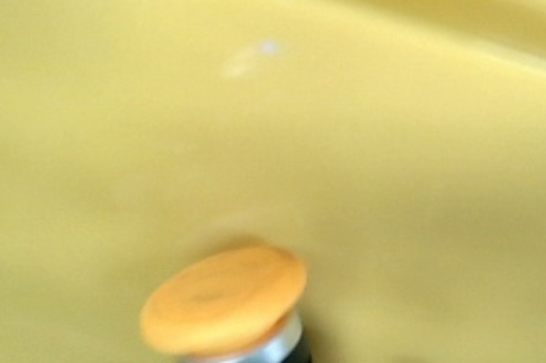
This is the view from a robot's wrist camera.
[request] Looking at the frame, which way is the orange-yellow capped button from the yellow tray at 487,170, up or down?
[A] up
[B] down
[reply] [B]
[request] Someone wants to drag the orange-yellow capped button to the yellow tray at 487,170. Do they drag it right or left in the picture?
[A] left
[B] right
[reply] [B]
